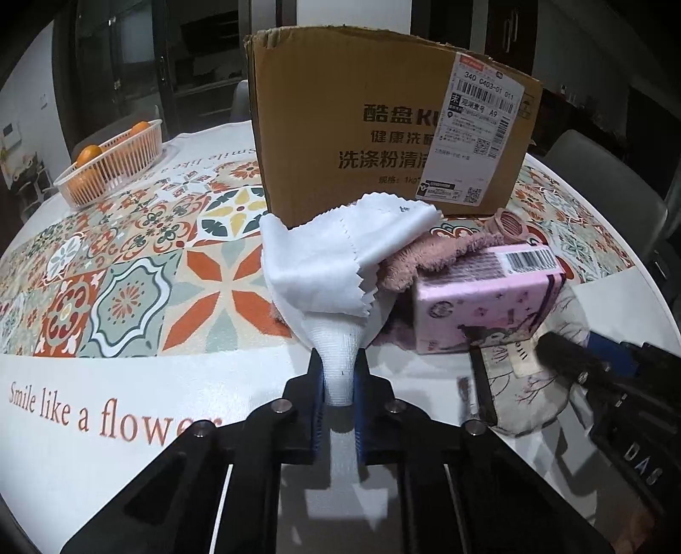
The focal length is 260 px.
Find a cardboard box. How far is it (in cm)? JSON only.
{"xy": [334, 93], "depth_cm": 12.4}
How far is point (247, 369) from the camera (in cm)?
12.8
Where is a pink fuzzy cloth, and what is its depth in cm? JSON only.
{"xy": [431, 252], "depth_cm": 9.6}
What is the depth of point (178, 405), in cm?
11.1
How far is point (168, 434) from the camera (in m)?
0.099
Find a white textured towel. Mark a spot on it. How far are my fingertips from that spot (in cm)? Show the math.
Where the fingertips would meet: at (336, 357), depth ≈ 13.1 cm
White textured towel: at (320, 268), depth ≈ 9.7 cm
Ahead = object depth − fingertip depth = 9.7 − 13.1 = -3.4 cm
Right of the fingertips ≈ -0.6 cm
Down from the fingertips ≈ -4.3 cm
Straight-line distance = √(ahead² + right² + down²) = √((-3.4)² + (-0.6)² + (-4.3)²) = 5.5 cm
